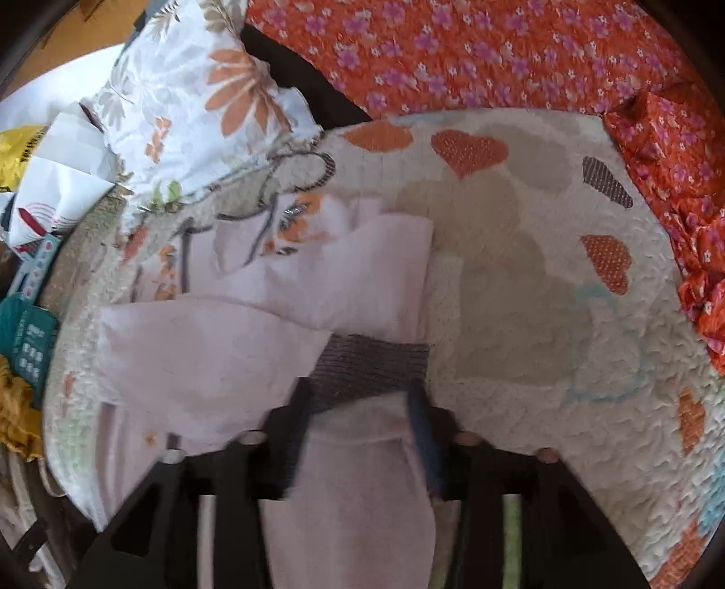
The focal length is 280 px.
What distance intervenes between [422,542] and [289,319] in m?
0.178

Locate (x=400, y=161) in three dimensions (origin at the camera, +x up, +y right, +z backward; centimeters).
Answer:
(15.9, 4.4, -26.2)

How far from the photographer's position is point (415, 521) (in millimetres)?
126

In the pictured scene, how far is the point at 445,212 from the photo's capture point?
8.67 inches

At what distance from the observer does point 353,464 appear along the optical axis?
0.150 m

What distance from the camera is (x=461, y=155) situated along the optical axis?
24.5 centimetres

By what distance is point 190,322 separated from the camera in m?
0.231

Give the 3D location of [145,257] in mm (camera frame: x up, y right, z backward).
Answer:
(87, -340, -344)

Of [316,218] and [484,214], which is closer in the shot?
[484,214]

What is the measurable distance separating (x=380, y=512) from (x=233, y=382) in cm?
13.9

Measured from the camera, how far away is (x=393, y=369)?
160 millimetres

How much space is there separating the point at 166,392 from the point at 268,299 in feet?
0.442

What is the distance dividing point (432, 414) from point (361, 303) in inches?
4.30

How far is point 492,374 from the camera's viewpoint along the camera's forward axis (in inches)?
6.42

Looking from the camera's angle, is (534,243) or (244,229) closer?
(534,243)

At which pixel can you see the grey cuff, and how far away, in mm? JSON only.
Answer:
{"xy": [372, 367], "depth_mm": 160}

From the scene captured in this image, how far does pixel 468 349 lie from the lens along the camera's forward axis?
0.573 ft

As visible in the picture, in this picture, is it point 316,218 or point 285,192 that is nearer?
point 316,218
